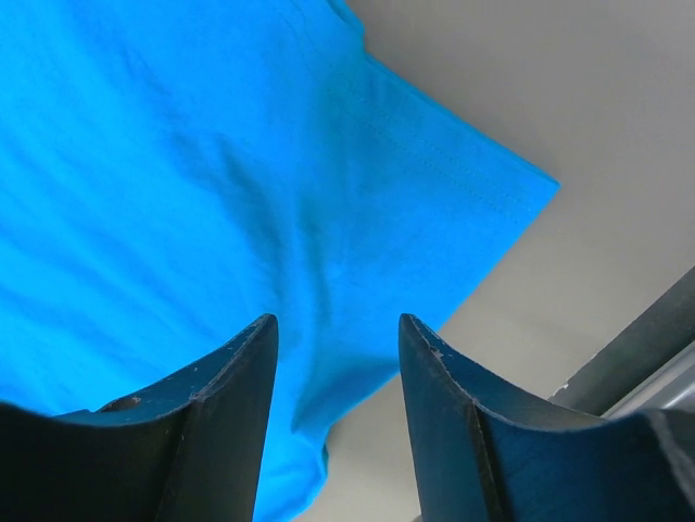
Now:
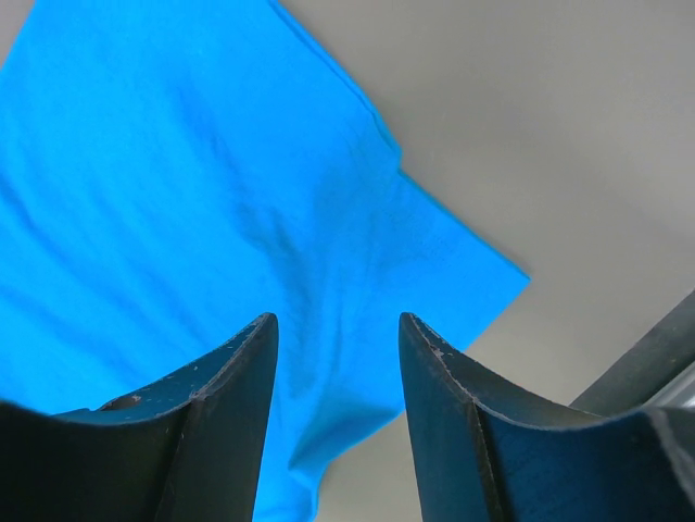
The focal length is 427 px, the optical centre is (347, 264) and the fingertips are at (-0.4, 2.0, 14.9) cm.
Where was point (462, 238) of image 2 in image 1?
[462, 140]
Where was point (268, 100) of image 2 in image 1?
out of view
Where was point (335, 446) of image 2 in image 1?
[337, 406]
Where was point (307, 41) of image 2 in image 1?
out of view
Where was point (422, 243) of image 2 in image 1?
[411, 153]
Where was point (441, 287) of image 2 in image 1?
[441, 210]
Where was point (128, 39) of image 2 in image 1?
out of view
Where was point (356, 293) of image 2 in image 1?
[336, 229]
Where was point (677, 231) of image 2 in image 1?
out of view
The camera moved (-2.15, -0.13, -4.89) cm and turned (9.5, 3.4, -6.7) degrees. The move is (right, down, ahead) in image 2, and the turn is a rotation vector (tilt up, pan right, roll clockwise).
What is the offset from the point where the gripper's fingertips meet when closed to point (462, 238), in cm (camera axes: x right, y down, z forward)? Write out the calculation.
Match in image 1: (462, 140)
Lens distortion: small
With the camera's turn undone = (462, 140) rotated by (-9.5, -3.4, 6.7) degrees = (441, 227)
Shift in x = 441 - 462 = -21 px
Pixels from centre = 441 - 347 = 94 px
Depth = (focal length × move right - pixels from centre × move ahead) / shift = (427 × (-2.15) - 94 × (-4.89)) / (-21) = (-918.05 - (-459.66)) / (-21) = -458.39 / (-21) = 21.8 cm
Right of the camera = (x - centre x) × depth / focal length = (462 - 347) × 21.8 / 427 = 5.9 cm
Down from the camera = (y - centre y) × depth / focal length = (238 - 264) × 21.8 / 427 = -1.3 cm
From the fingertips = (right, down, depth) - fingertips = (5.9, -1.3, 21.8) - (-0.4, 2.0, 14.9) = (6.3, -3.3, 6.9) cm
Would the fingertips close on that exact spot? no
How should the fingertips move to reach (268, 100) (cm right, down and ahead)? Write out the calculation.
Match in image 1: out of view, so can't triangulate
Depth by eye ≈ 22.3 cm
Right of the camera = (x - centre x) × depth / focal length = (268 - 347) × 22.3 / 427 = -4.1 cm
Down from the camera = (y - centre y) × depth / focal length = (100 - 264) × 22.3 / 427 = -8.6 cm
From the fingertips = (right, down, depth) - fingertips = (-4.1, -8.6, 22.3) - (-0.4, 2.0, 14.9) = (-3.7, -10.6, 7.4) cm
Would the fingertips close on that exact spot? no
